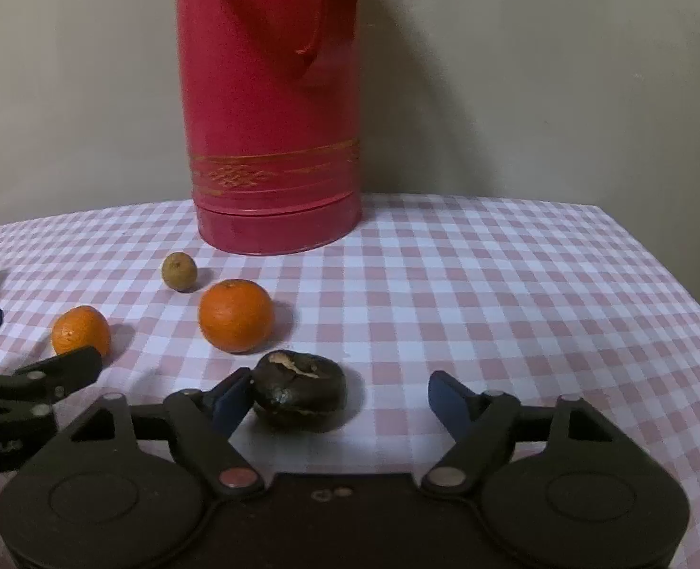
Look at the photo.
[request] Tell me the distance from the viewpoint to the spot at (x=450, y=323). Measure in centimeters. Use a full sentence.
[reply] Seen from the camera, the spot at (x=450, y=323) lies at a depth of 20.7 cm.
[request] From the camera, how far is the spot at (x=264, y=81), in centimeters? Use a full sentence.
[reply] In this image, the depth of the spot at (x=264, y=81) is roughly 19.5 cm.
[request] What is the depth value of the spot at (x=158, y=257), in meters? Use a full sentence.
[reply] The spot at (x=158, y=257) has a depth from the camera of 0.264 m.
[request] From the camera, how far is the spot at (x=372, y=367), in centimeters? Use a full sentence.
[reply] The spot at (x=372, y=367) lies at roughly 18.0 cm from the camera.
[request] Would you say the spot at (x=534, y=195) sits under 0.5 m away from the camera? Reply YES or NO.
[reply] YES.
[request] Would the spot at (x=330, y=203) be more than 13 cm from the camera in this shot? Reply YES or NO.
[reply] YES.
